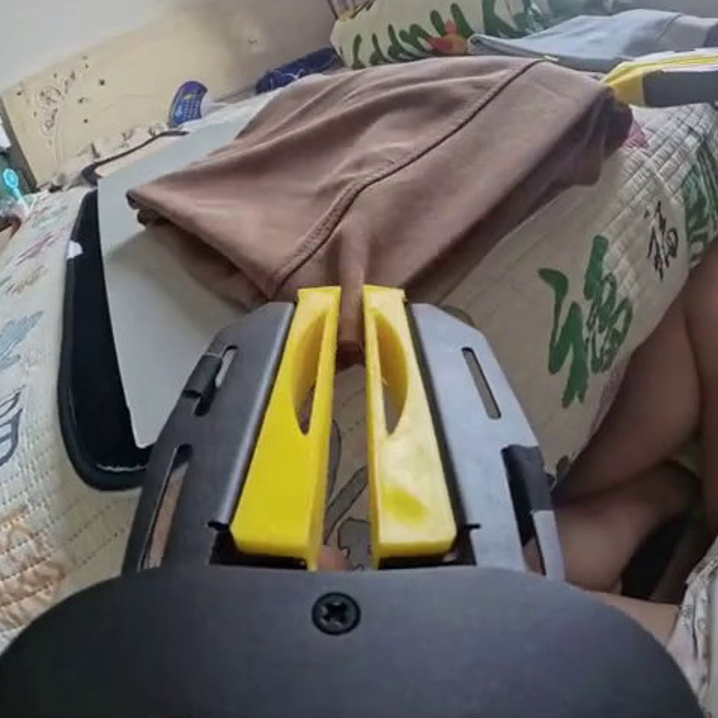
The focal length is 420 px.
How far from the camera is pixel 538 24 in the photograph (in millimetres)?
934

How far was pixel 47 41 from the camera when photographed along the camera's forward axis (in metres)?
1.77

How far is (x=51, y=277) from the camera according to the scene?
0.57 m

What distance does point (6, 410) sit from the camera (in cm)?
32.7

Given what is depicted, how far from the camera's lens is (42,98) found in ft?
6.30

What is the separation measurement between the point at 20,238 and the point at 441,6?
1.77m

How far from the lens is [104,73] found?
2.05 meters

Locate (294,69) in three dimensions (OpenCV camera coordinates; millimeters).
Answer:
(-417, -1830, 2262)

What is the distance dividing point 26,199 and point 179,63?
4.588 feet

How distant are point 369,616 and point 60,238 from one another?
1.03m

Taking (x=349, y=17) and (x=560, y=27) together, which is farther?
(x=349, y=17)

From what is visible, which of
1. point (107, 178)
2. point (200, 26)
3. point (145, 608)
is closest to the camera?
point (145, 608)

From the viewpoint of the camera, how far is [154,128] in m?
2.10

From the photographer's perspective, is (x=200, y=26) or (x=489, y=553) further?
(x=200, y=26)

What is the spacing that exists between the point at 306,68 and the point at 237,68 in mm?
617

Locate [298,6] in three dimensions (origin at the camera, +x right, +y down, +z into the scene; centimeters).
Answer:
(-45.6, -263.1, 244.1)

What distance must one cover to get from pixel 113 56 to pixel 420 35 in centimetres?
218.5

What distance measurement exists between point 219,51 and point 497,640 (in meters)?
3.31

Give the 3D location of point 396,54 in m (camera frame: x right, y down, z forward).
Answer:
(0.163, -1.228, 1.426)

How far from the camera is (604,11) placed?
0.94 meters

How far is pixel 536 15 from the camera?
36.16 inches

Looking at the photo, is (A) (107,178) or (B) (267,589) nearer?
(B) (267,589)

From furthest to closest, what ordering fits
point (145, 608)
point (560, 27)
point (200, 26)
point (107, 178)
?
point (200, 26) → point (107, 178) → point (560, 27) → point (145, 608)
